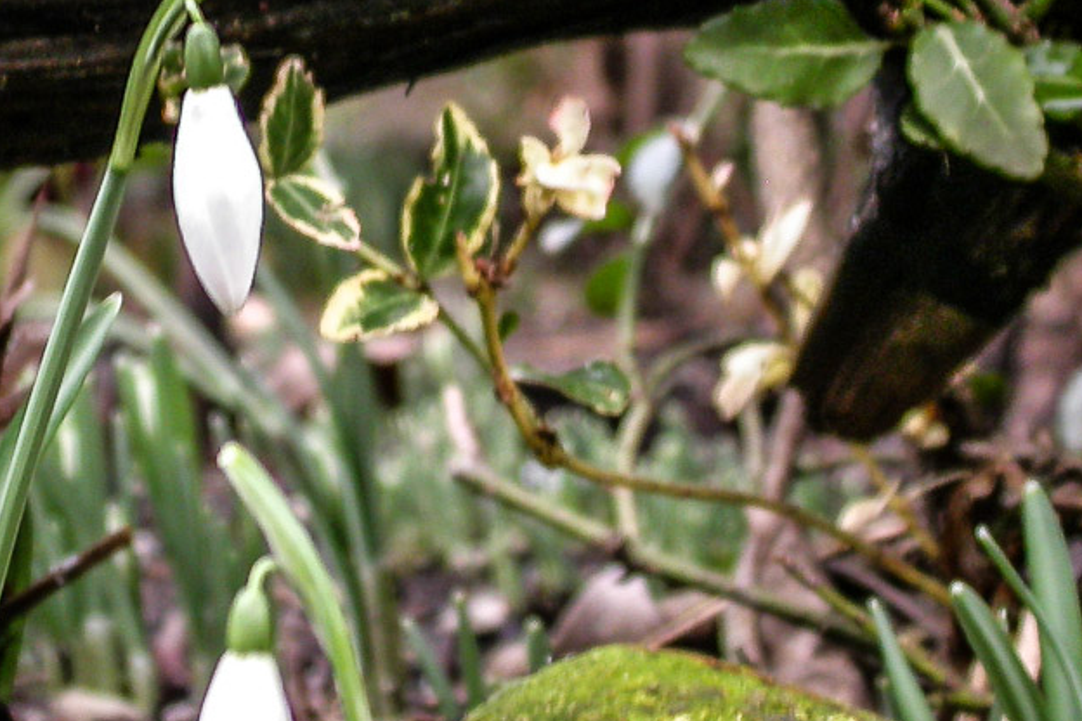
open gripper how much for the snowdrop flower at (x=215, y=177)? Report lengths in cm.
0.9 cm
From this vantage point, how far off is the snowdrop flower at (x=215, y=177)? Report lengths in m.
0.242 m
